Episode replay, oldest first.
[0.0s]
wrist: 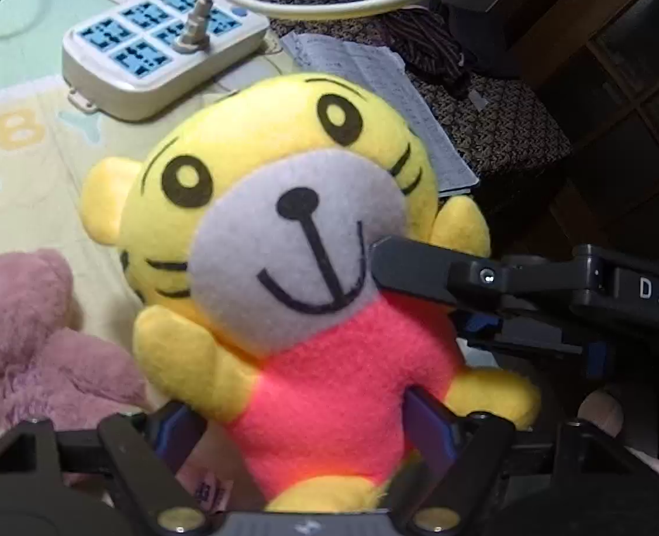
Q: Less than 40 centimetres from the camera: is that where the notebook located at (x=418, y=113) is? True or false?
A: false
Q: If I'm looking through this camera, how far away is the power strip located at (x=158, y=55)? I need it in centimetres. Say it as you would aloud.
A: twenty-six centimetres
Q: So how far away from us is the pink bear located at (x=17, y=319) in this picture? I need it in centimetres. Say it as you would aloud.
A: fourteen centimetres
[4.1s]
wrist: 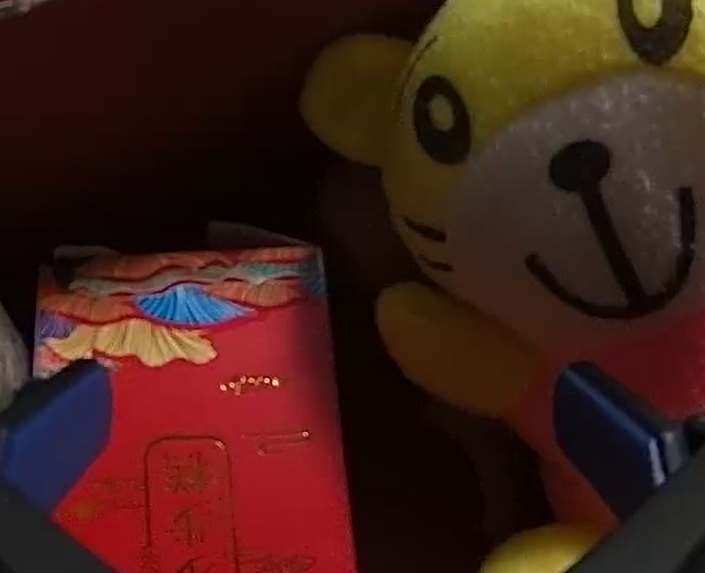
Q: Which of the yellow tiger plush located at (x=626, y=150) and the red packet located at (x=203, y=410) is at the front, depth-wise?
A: the yellow tiger plush
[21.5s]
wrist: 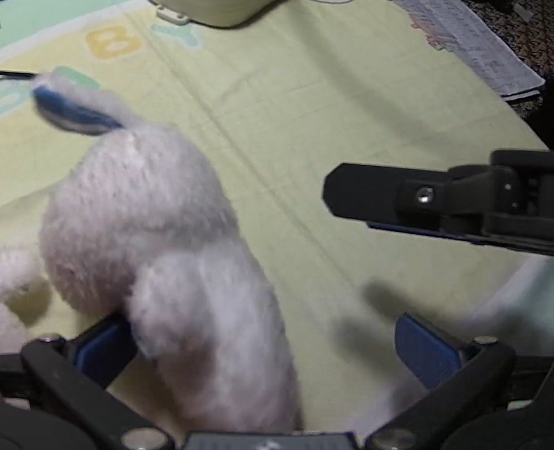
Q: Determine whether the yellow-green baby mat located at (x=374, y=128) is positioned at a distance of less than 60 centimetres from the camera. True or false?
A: true
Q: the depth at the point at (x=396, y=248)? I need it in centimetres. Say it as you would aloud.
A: twenty-two centimetres
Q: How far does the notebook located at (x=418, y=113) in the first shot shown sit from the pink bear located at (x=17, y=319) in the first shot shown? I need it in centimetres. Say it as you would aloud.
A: sixty-one centimetres
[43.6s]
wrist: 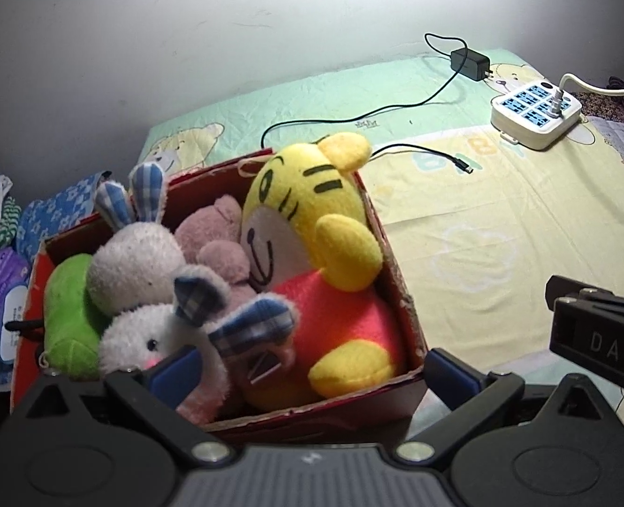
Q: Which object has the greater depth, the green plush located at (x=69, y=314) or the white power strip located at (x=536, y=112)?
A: the white power strip
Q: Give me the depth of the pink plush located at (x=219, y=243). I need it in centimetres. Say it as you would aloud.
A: twenty-three centimetres
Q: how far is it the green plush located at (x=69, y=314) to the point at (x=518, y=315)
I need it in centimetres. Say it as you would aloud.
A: thirty-eight centimetres
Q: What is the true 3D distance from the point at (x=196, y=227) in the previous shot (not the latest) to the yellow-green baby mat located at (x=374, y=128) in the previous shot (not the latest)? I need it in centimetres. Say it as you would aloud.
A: seventeen centimetres
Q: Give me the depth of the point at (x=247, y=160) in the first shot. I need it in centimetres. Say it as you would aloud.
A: twelve centimetres
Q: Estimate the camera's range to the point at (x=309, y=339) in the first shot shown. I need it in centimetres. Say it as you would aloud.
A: thirteen centimetres
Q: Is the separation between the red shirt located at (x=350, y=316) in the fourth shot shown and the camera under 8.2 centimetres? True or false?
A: false
